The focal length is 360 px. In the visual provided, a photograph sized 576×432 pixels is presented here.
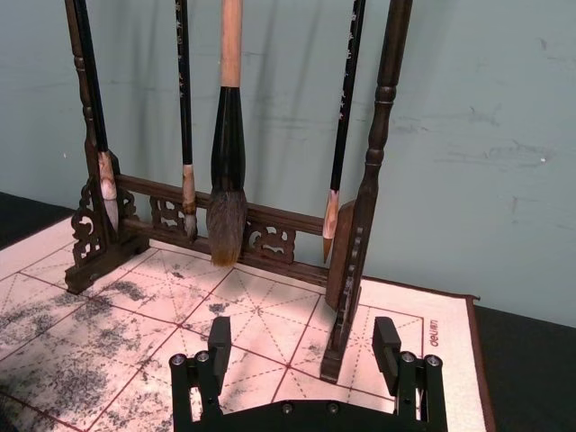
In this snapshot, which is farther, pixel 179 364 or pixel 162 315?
pixel 162 315

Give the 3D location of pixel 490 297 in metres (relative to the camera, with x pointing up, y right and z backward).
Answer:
(-0.085, 0.213, -0.368)

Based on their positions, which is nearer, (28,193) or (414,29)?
(414,29)

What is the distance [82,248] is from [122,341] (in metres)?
0.106

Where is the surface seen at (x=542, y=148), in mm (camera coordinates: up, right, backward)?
(59, 223, -305)

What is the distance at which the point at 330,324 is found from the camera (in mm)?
322

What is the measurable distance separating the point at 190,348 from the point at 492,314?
28.3 cm

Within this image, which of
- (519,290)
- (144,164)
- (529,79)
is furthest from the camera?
(144,164)

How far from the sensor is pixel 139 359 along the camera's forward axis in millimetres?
273

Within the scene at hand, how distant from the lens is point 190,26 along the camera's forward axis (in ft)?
1.173

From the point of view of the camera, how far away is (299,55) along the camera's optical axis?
0.336m

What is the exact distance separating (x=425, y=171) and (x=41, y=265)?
16.09 inches

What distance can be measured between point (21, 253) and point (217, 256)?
0.853ft

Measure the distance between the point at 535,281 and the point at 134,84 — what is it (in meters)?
0.475

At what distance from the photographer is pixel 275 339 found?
30.1 centimetres

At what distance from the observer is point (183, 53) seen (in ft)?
0.813

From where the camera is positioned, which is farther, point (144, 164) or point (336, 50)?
point (144, 164)

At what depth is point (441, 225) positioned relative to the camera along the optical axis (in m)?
0.357

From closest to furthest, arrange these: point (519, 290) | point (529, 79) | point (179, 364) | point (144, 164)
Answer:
point (179, 364) → point (529, 79) → point (519, 290) → point (144, 164)

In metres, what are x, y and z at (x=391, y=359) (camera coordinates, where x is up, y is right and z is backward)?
(-0.057, 0.042, -0.141)

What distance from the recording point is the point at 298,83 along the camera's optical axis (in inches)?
13.64

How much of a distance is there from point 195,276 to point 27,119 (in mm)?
334

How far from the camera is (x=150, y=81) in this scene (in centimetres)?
39.6
